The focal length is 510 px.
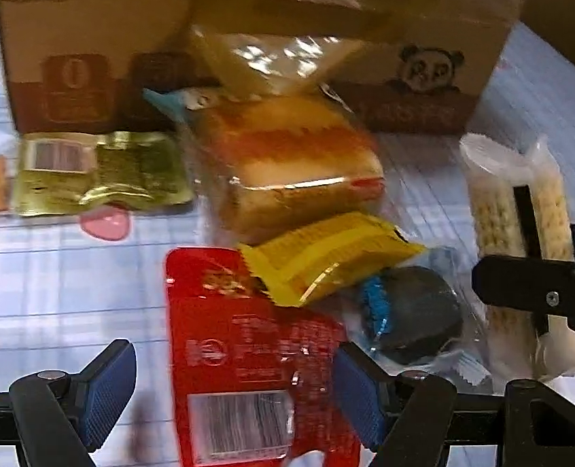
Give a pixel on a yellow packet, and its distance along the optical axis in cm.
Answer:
(323,261), 19.1 cm

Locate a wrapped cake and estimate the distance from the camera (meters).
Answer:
(290, 165), 0.211 meters

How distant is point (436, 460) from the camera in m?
0.071

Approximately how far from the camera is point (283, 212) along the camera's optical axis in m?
0.208

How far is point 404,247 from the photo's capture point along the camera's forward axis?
0.666ft

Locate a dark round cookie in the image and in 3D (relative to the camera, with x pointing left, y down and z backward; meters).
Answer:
(419,315), at (-0.052, 0.032, -0.192)

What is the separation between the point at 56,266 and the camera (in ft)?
0.646

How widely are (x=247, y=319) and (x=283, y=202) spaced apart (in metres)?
0.054

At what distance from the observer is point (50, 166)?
22.4 centimetres

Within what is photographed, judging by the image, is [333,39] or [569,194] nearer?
[333,39]

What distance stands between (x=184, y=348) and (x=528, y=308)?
0.116 meters

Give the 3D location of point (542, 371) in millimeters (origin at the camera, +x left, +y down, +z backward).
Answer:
(-98, 52, -172)

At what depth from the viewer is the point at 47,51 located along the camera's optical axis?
210 millimetres

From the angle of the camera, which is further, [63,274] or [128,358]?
[63,274]

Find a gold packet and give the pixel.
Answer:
[99,171]

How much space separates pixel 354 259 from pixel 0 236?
151mm

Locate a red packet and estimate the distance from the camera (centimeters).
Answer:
(242, 362), 16.3 centimeters

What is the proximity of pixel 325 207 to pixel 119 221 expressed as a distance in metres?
0.092

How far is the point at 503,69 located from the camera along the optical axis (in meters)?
0.440

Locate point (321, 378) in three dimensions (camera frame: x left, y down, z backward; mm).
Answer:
(-12, 49, -170)

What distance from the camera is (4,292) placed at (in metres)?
0.183

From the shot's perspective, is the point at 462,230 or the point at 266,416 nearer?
the point at 266,416
